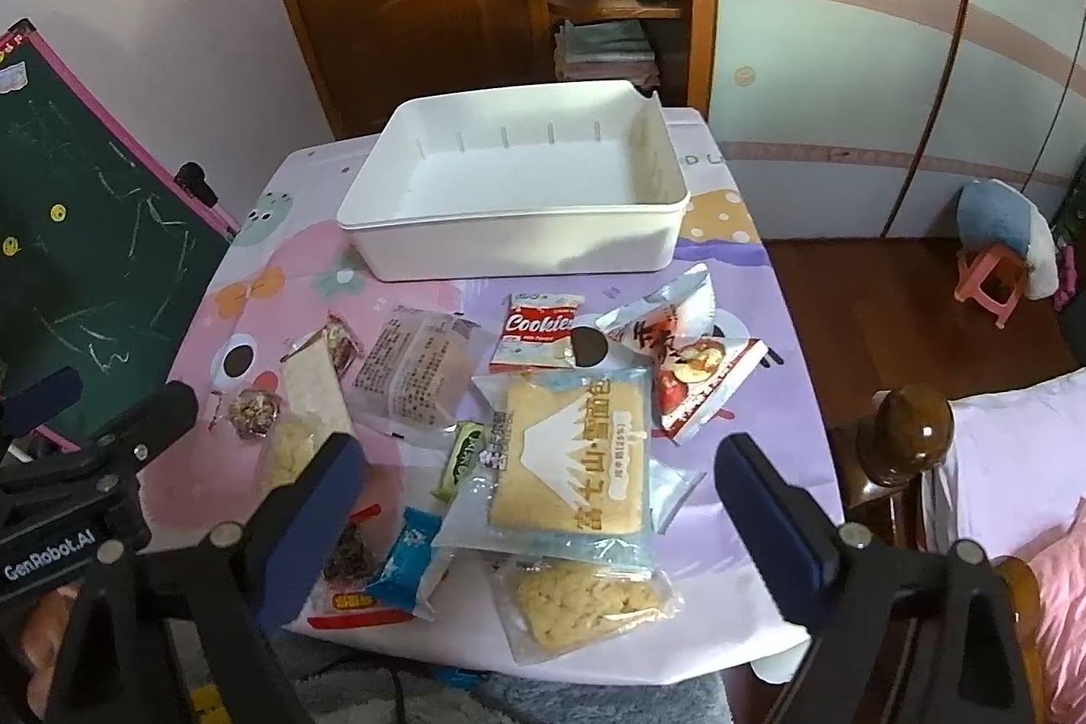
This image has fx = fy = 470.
The real width of the translucent packet @ (556, 482) is roughly 11 centimetres.
The camera is separated from the translucent packet @ (556, 482) by 27 centimetres.
The white bin @ (552, 176) appears at a camera distance of 53 centimetres.
